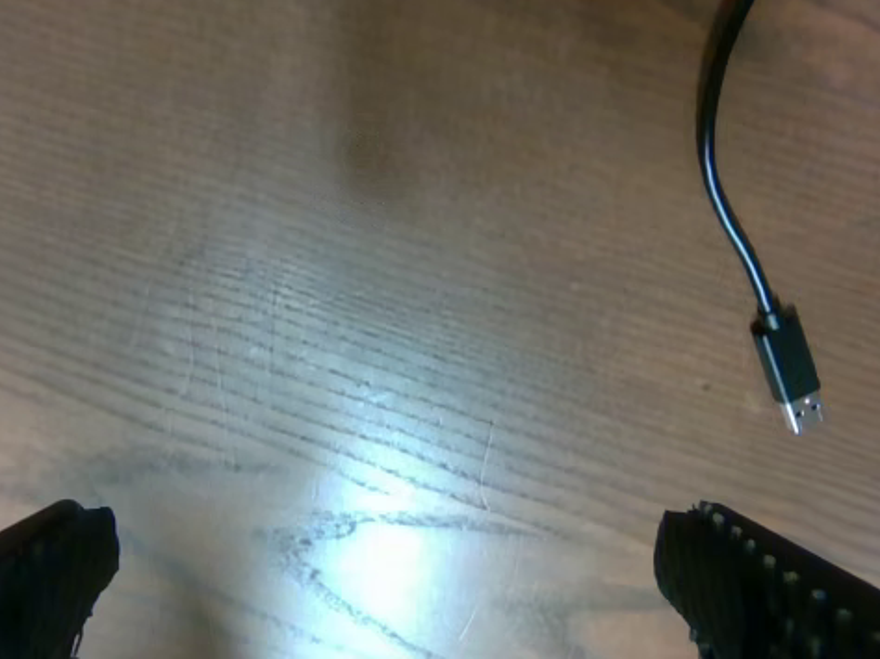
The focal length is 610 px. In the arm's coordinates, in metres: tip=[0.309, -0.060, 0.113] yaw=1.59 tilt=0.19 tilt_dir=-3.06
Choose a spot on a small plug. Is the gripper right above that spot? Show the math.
Small plug: pixel (788, 364)
Spot straight below the gripper: (392, 327)
Offset right in the image ≈ 0.141 m
Offset up in the image ≈ -0.011 m
Image right, in the arm's axes = (cos(yaw), sin(yaw)) = (cos(1.59), sin(1.59)) = (-0.019, 1.000)
Image up, in the arm's axes = (-sin(yaw), cos(yaw)) = (-1.000, -0.019)
Move = offset right × image right + offset up × image up = 0.141 × (-0.019, 1.000) + (-0.011) × (-1.000, -0.019) = (0.008, 0.141) m
New position = tip + move = (0.309, -0.060) + (0.008, 0.141) = (0.317, 0.081) m
Length of the move = √(0.008² + 0.141²) = 0.141 m
Lined up (within 0.02 m)? 0.141 ≥ 0.02, so no
